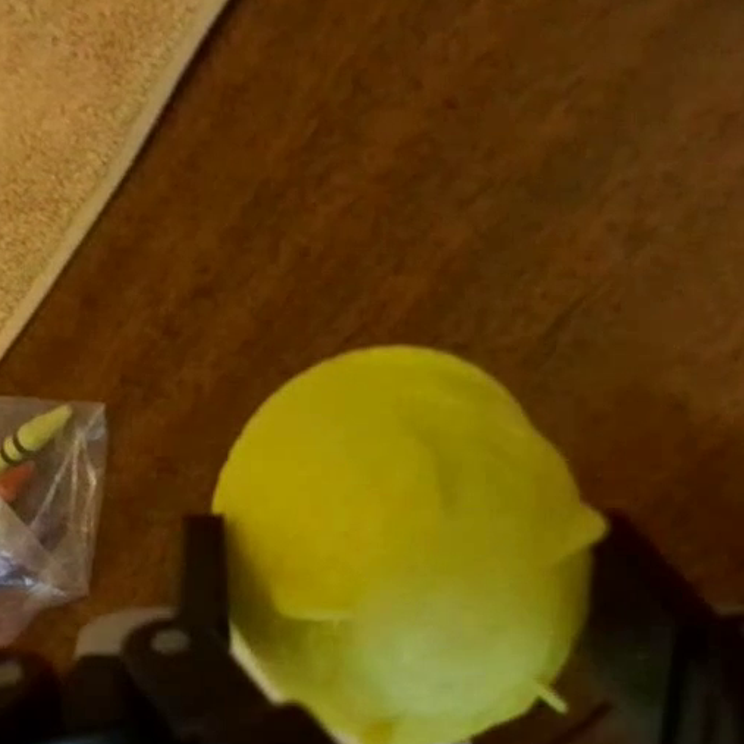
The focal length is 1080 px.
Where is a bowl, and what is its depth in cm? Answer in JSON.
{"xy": [388, 484], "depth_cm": 14.3}
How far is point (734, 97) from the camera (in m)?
0.197
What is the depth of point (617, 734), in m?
0.210
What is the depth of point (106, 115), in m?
0.293
